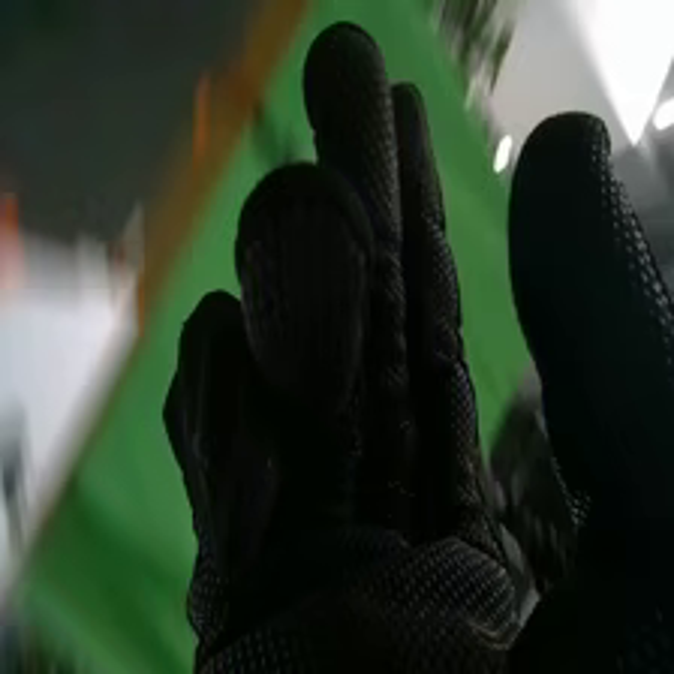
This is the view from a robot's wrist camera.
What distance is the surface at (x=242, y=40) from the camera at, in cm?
32.7 cm

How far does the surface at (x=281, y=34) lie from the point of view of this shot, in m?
0.398 m

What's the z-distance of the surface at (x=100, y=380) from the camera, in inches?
14.5 in

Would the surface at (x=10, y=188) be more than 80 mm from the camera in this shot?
yes

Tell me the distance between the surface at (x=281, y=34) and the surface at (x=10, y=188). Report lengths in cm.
29.1 cm

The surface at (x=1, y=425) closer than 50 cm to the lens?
yes

